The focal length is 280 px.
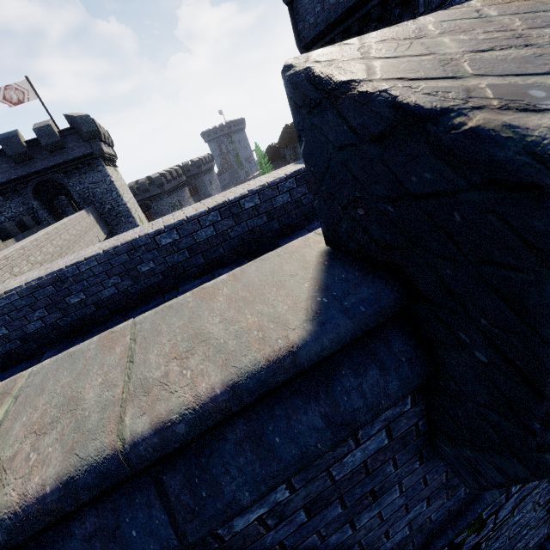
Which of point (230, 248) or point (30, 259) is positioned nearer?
point (230, 248)

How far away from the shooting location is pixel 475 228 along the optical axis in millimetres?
806

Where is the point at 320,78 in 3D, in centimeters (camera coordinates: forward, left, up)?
(113, -19, 81)

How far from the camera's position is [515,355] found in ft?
2.89

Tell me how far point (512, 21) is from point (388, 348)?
1.56 m

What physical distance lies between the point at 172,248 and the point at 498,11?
4.38m

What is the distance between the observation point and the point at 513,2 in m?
1.44

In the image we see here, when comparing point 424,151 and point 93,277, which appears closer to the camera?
point 424,151

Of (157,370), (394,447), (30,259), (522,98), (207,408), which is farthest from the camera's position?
(30,259)

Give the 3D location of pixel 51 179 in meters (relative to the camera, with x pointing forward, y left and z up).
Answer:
(23.45, 19.02, 8.17)

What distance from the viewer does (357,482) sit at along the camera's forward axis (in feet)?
5.00

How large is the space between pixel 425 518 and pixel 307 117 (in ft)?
9.47

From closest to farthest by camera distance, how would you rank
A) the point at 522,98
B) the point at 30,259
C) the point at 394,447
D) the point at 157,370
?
the point at 522,98 → the point at 157,370 → the point at 394,447 → the point at 30,259

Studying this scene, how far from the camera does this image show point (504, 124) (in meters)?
0.67

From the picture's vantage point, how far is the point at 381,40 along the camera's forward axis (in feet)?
4.28

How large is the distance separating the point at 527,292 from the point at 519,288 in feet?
0.07

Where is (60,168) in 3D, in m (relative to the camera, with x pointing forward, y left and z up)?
(23.20, 18.09, 8.95)

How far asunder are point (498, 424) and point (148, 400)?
138 centimetres

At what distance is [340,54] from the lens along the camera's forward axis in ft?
4.10

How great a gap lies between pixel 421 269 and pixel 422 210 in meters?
0.25

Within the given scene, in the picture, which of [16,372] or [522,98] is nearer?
[522,98]

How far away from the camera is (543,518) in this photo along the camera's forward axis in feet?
20.1

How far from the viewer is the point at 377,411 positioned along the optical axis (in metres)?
1.21
